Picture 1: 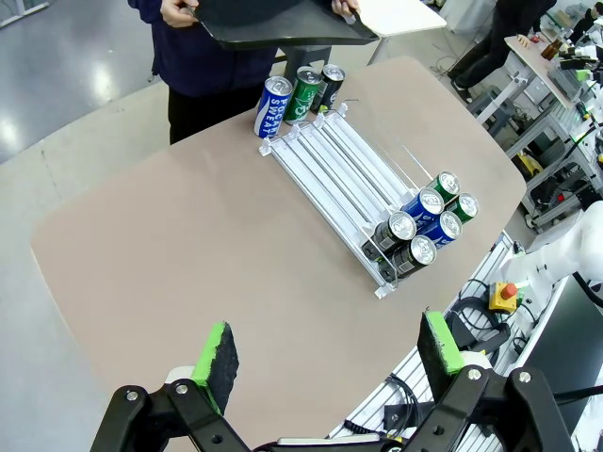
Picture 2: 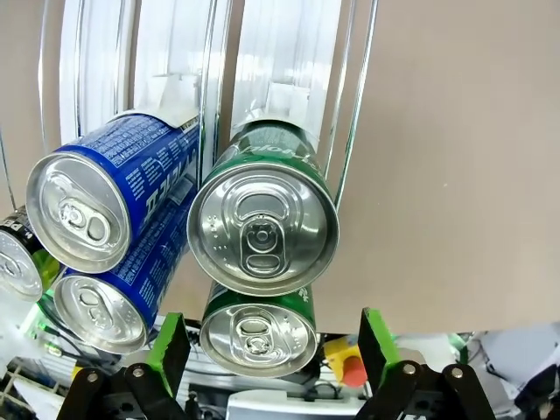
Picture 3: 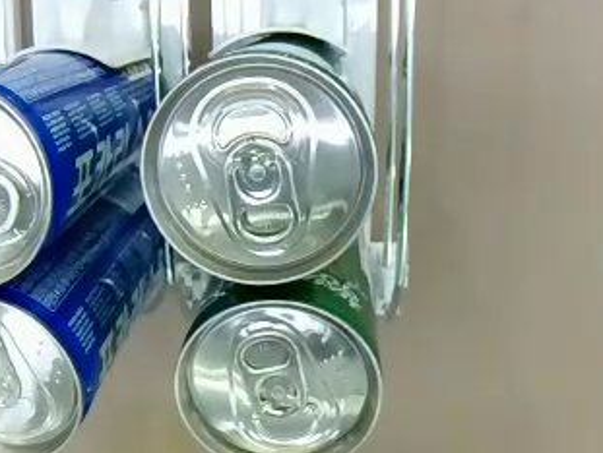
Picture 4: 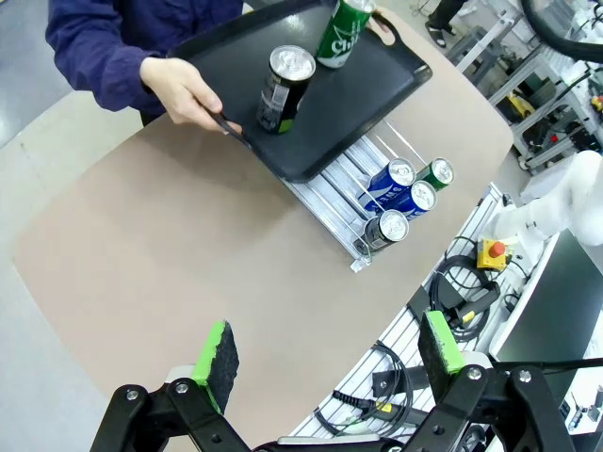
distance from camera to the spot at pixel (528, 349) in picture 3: 13 in
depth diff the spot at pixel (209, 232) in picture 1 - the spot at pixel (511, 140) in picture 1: -76 in
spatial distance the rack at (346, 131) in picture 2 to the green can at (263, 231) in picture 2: 6 in
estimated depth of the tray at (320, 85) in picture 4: 22 in
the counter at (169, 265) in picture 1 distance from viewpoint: 21 in
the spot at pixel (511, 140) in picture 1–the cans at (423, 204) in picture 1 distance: 104 in
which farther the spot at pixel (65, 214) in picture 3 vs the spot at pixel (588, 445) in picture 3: the spot at pixel (588, 445) in picture 3
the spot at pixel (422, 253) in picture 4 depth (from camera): 26 in
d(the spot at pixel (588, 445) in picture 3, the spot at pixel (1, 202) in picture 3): 12 in
